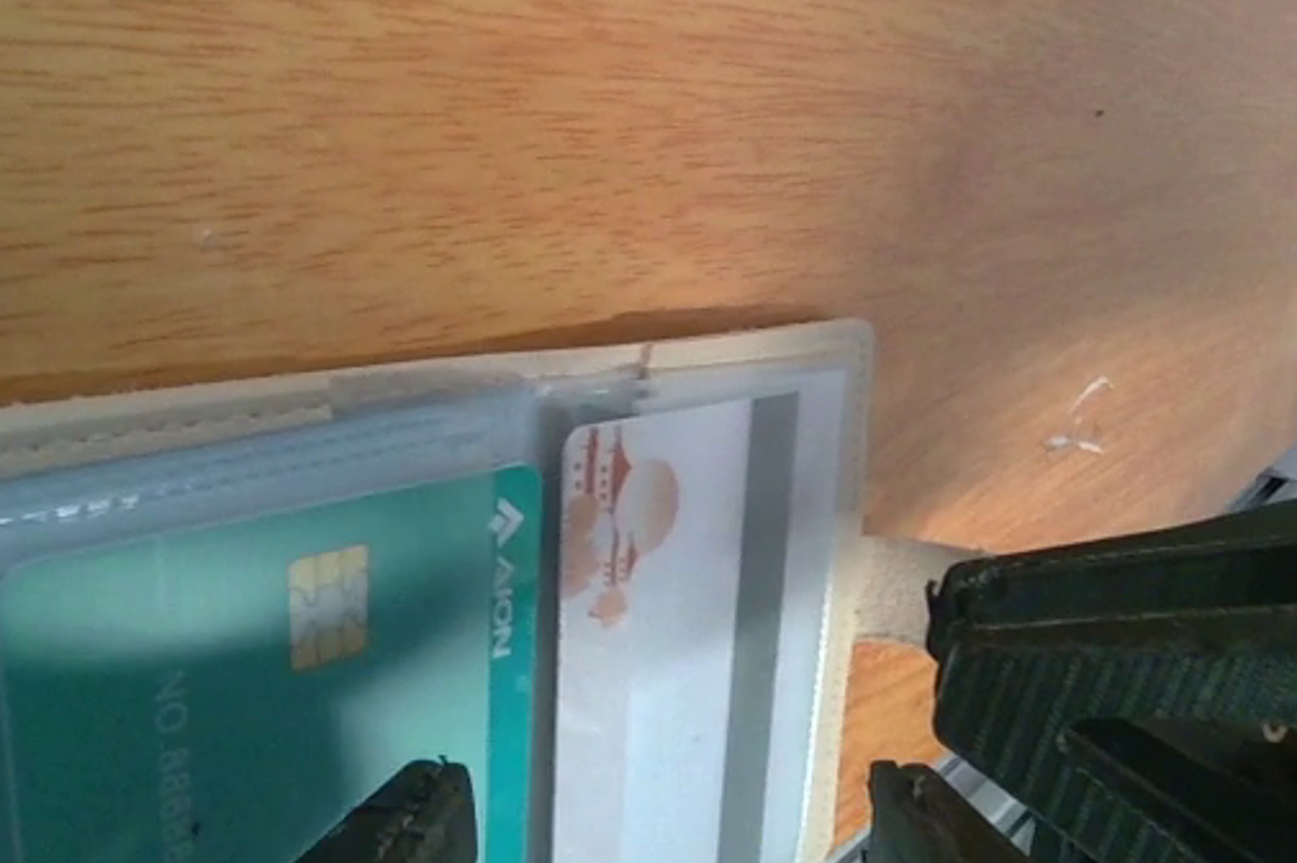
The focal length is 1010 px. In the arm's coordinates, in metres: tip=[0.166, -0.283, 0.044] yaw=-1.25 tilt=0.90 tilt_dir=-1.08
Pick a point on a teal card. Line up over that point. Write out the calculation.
Teal card: pixel (188, 699)
Spot straight below the gripper: (483, 718)
Error right in the picture ≈ -0.031 m
Error up in the picture ≈ 0.017 m
Picture right, in the arm's axes = (cos(yaw), sin(yaw)) = (cos(-1.25), sin(-1.25)) = (0.315, -0.949)
Picture up, in the arm's axes = (-sin(yaw), cos(yaw)) = (0.949, 0.315)
Move = error right * picture right + error up * picture up = -0.031 * (0.315, -0.949) + 0.017 * (0.949, 0.315) = (0.006, 0.035) m
Goal = tip + move = (0.166, -0.283) + (0.006, 0.035) = (0.172, -0.248) m
Distance to move = sqrt(0.006^2 + 0.035^2) = 0.036 m
Lined up to begin with (within 0.02 m)? 0.036 >= 0.02, so no
